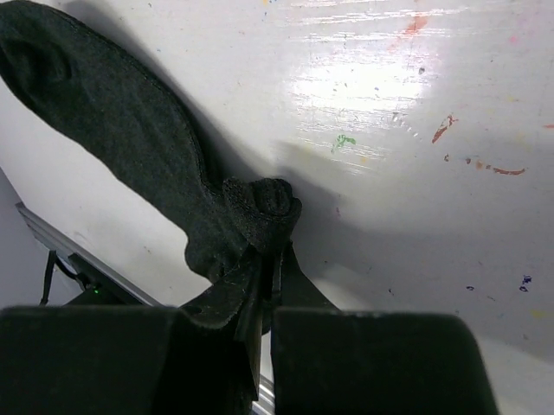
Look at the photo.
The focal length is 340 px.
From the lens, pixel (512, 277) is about 3.9 inches away.
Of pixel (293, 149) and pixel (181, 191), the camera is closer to pixel (293, 149).
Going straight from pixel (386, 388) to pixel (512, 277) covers 3.7 inches.
